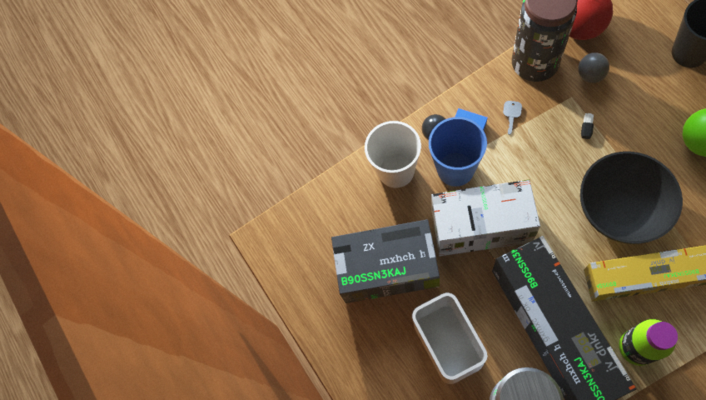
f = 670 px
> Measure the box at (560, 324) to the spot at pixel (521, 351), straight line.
0.083 metres
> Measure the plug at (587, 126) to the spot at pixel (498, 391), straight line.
0.407 metres
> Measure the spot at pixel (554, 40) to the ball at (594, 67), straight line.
0.097 metres
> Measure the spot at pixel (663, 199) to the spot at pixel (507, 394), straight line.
0.352 metres
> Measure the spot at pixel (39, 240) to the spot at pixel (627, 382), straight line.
0.640 metres
